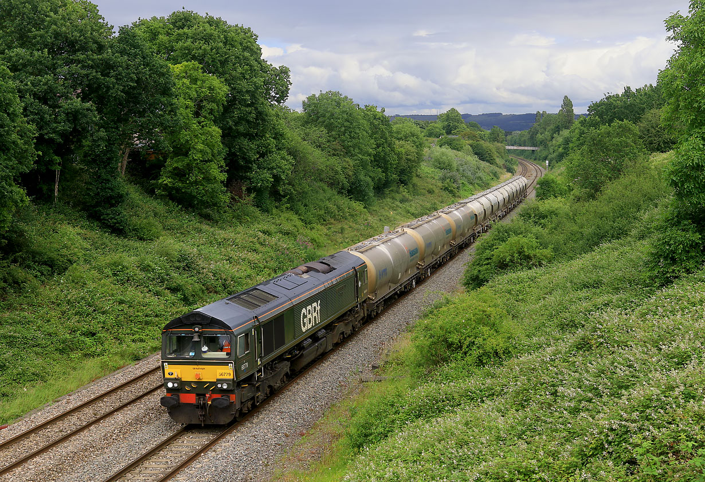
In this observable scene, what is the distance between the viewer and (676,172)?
17203 mm

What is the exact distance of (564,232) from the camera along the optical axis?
106 feet

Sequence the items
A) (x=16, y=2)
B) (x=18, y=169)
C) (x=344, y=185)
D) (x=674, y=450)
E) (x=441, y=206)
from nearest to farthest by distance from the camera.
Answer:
1. (x=674, y=450)
2. (x=18, y=169)
3. (x=16, y=2)
4. (x=344, y=185)
5. (x=441, y=206)

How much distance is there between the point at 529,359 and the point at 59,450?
13099 mm

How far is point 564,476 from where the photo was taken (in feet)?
27.7

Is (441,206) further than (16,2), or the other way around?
(441,206)

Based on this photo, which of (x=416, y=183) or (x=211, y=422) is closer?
(x=211, y=422)

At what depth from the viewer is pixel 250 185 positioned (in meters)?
39.1

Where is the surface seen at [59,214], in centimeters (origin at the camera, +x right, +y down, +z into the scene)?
(-1554, -143, 2697)

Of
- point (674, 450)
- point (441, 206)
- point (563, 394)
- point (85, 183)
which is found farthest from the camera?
point (441, 206)

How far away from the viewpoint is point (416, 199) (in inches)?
2685

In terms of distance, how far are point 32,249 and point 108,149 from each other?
7.23 meters

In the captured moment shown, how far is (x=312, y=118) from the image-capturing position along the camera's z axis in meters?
54.5

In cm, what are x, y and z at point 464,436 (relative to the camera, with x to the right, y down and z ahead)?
(240, 419, 1090)

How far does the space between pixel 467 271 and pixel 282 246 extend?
1334 cm

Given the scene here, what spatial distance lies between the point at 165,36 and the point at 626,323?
34.7 m

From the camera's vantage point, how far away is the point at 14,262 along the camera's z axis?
22.1 m

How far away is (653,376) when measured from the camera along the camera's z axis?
33.2 ft

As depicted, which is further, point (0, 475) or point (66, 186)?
point (66, 186)

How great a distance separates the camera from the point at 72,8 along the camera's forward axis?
86.7 feet

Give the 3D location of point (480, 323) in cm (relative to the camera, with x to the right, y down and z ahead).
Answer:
(412, 266, 1642)

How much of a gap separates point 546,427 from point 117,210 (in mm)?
25656

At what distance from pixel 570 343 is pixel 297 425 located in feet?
27.5
